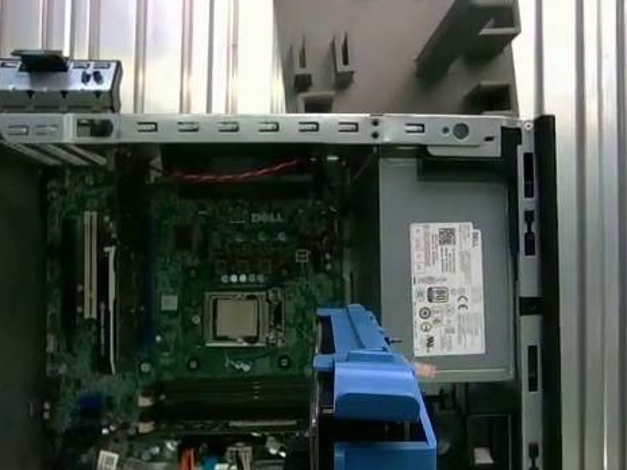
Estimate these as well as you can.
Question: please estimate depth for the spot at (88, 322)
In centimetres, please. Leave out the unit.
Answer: 43.7

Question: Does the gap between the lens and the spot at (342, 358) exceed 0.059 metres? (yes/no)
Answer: Yes.

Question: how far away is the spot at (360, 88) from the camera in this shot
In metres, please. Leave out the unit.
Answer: 0.468

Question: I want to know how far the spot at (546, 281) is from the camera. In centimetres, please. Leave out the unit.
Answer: 30.2

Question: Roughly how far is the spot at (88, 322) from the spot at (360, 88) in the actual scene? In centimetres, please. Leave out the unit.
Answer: 30.1

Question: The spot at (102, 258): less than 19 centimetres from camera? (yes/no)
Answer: No.

